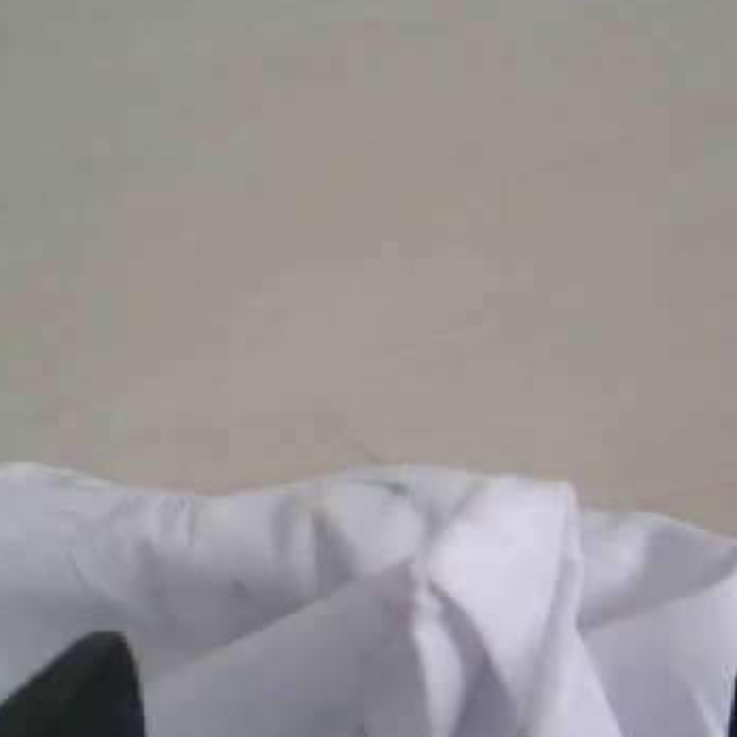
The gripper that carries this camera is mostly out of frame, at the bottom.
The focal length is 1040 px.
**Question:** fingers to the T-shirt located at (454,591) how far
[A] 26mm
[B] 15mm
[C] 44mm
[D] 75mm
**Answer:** [C]

